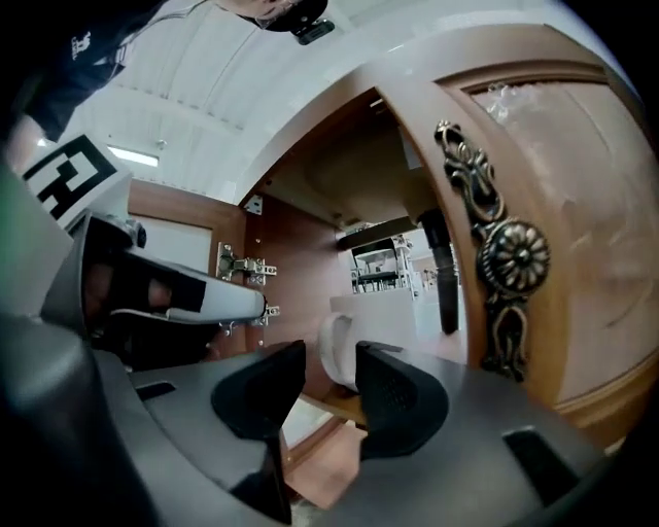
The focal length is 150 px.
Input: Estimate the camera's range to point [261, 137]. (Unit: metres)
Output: 1.623 m.
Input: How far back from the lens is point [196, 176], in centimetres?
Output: 216.3 cm.
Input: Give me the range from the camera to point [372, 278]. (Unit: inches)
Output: 59.2 in.
